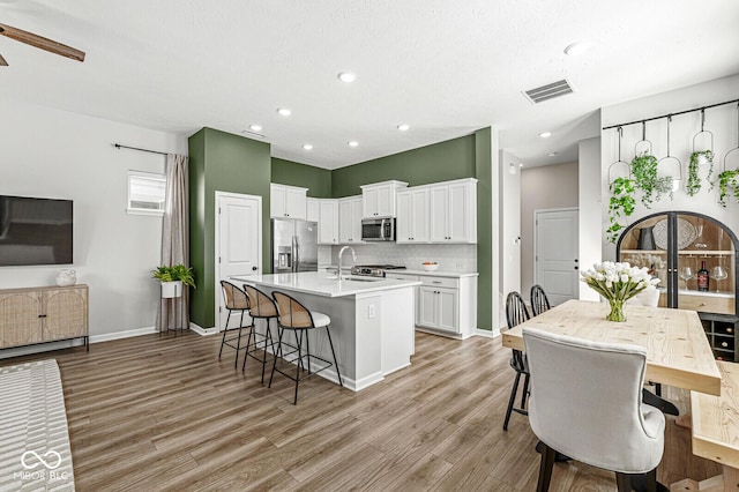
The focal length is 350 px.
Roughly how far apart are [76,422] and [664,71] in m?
6.04

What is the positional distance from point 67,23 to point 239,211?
3061mm

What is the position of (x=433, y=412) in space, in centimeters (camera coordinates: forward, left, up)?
(277, -51, -134)

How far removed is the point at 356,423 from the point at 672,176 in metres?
4.29

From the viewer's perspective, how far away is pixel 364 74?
351 cm

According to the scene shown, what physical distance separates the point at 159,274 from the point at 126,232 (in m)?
0.77

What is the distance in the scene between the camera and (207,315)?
5.16 m

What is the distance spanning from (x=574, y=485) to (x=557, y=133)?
16.3 feet

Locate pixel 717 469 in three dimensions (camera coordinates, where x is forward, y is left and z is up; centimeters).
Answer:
(205, -206, -132)

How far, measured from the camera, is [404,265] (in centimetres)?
651

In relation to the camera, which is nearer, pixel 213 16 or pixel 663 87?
pixel 213 16

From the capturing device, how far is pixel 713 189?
363 centimetres

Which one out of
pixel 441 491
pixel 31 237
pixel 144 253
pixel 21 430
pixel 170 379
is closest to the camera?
pixel 441 491

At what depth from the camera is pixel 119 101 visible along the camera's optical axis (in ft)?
13.7

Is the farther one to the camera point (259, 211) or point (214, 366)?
point (259, 211)

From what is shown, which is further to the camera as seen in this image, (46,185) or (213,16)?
(46,185)

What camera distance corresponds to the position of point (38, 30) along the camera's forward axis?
283 centimetres

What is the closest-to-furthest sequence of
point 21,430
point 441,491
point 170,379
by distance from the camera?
1. point 441,491
2. point 21,430
3. point 170,379

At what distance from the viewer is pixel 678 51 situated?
3.09 metres

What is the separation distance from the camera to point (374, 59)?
3.23 metres

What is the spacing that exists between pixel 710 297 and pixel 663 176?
1.39m

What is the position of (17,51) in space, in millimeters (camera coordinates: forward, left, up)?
(3123, 3178, 1759)

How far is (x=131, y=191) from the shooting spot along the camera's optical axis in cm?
506
